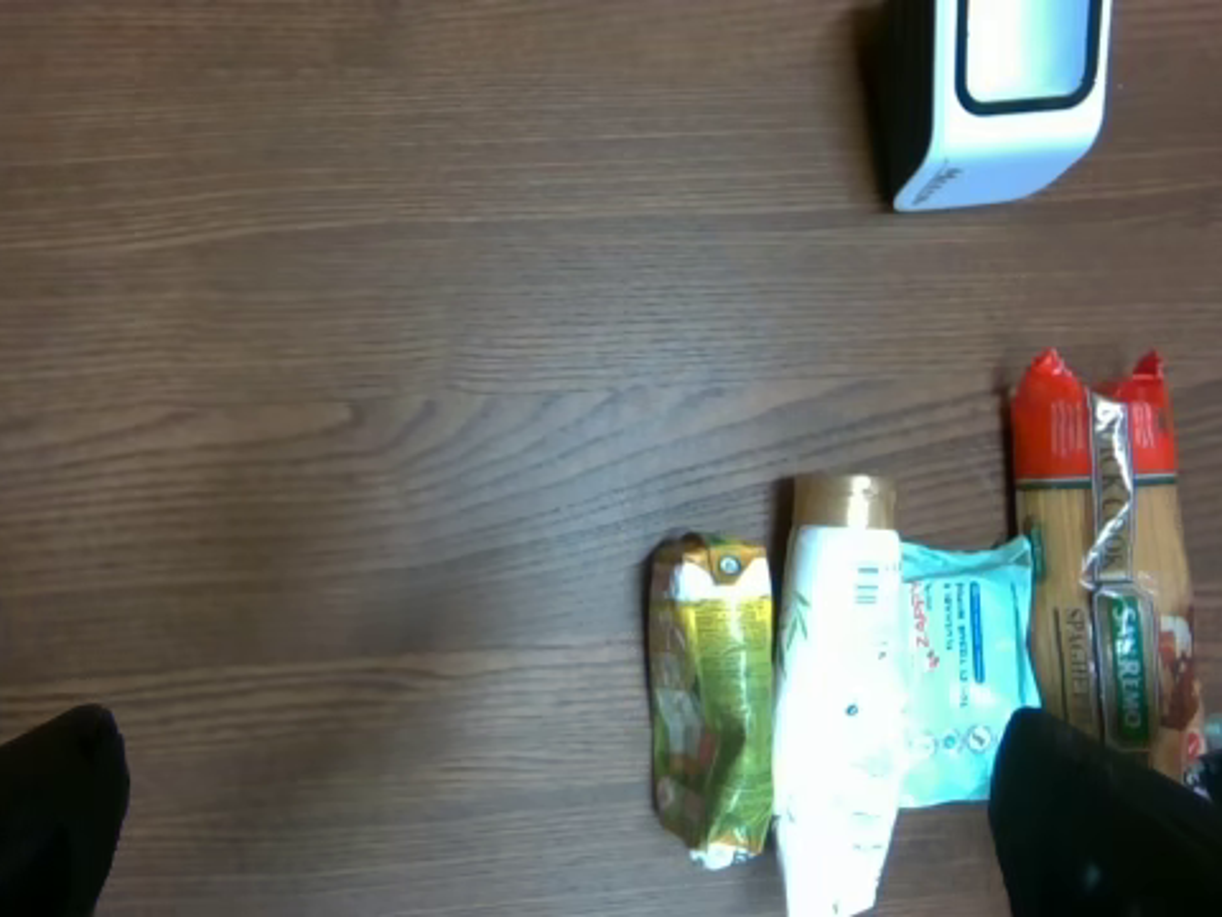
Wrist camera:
Suppose this picture is shown in a mirrored, selfie-style preview. Does the green packet @ (709, 571) appear on the right or left side of the pasta packet @ (1093, 436)?
=> right
From the viewpoint of someone facing the lens, which side is the pasta packet @ (1093, 436) on when compared to the green packet @ (709, 571), left or right?
=> left
